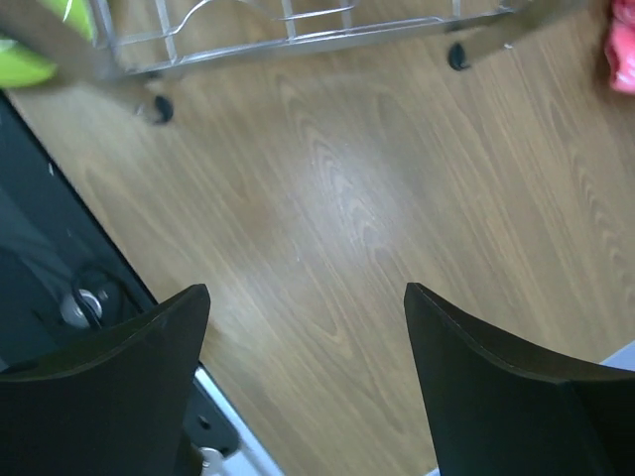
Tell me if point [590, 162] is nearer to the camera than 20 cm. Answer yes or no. No
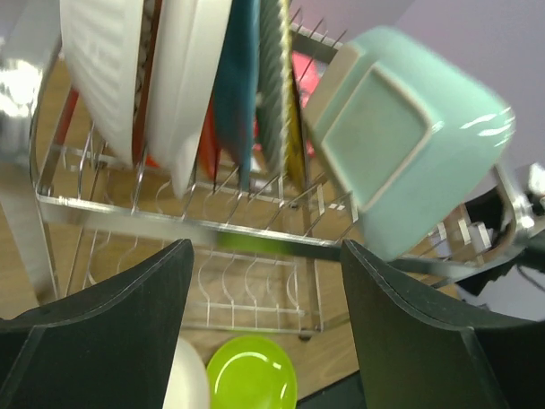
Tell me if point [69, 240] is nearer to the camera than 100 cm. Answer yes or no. Yes
